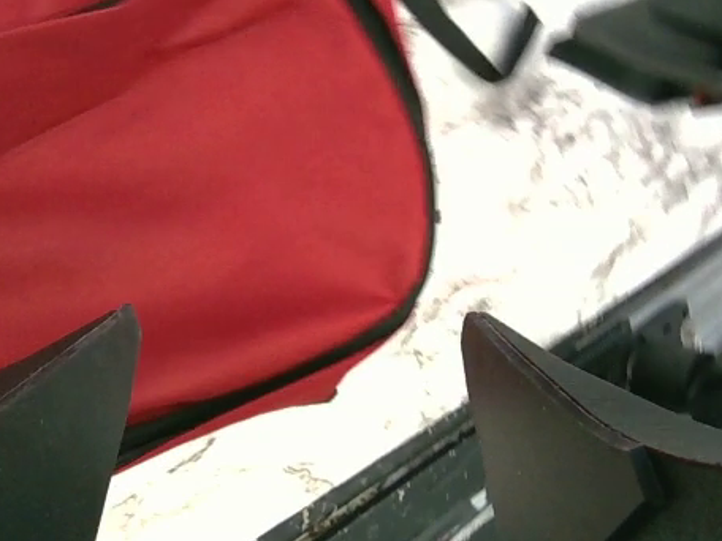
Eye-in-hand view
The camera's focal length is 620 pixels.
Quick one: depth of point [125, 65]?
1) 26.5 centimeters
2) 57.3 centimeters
1
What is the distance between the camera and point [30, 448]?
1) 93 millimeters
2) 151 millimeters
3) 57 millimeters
1
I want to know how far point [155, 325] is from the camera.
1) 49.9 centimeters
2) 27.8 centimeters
2
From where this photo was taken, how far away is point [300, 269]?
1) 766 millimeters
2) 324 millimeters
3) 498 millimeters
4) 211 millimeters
2
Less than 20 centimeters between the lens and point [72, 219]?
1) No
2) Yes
1
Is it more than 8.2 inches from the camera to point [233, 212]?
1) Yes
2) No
1
